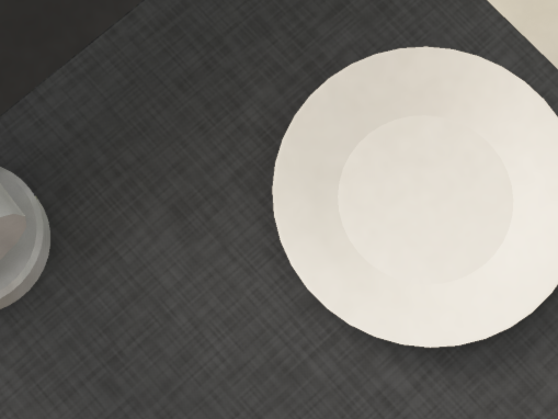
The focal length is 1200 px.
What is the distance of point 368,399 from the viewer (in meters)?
0.87

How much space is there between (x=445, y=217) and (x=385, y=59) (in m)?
0.13

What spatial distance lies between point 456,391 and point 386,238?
122 mm

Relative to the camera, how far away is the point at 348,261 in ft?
2.90

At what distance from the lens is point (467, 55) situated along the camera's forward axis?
0.91 meters

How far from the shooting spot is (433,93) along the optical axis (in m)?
0.92

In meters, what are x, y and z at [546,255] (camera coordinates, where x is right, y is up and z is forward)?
(0.196, -0.033, 0.875)

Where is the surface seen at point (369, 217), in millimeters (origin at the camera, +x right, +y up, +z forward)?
(68, -6, 897)

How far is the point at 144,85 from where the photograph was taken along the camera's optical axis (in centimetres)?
93.0

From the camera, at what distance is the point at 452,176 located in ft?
2.97

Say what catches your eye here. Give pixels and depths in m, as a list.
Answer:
- plate (428, 196): 0.900 m

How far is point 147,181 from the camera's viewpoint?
0.91 meters

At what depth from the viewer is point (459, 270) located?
2.906 ft

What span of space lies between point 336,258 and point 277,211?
2.17 inches
